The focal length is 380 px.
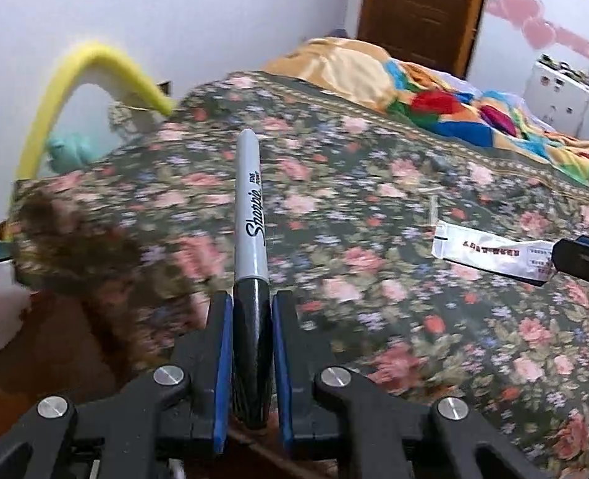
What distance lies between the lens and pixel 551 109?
152.3 centimetres

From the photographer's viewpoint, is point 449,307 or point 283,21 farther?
point 283,21

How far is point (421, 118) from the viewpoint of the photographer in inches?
31.90

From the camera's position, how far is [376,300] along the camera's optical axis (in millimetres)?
440

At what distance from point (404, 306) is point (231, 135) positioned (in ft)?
1.406

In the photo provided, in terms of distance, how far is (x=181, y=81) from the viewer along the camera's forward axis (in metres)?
1.404

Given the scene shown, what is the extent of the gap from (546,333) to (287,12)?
2.034m

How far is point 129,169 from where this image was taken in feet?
1.765

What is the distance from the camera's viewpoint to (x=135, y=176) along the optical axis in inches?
20.77

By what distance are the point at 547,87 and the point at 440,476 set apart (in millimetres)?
2060

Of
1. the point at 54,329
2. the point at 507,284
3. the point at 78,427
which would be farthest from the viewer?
the point at 54,329

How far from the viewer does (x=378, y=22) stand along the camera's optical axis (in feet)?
8.451

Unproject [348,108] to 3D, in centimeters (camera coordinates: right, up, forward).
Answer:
(11.6, 27.0, 75.5)

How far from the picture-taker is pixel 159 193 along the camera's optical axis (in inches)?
20.00

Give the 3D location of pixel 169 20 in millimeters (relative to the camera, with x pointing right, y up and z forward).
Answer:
(-447, 803, 1178)

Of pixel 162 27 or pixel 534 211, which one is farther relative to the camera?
pixel 162 27

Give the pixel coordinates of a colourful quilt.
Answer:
[470, 106]

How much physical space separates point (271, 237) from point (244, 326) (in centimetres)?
38.2
